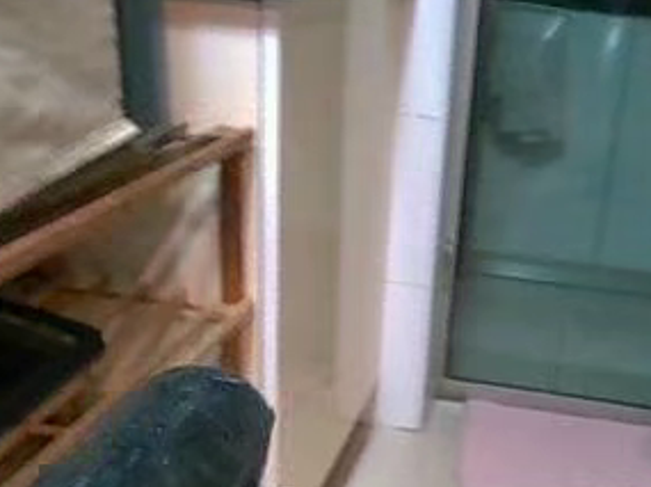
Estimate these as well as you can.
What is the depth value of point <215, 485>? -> 3.4 inches
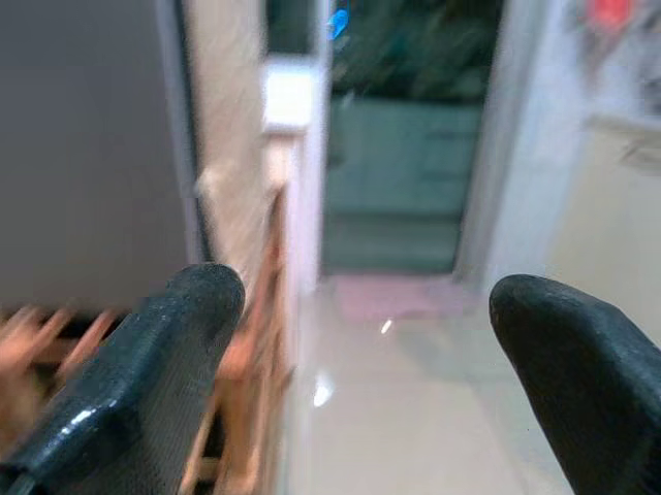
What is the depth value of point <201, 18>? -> 12.2 inches
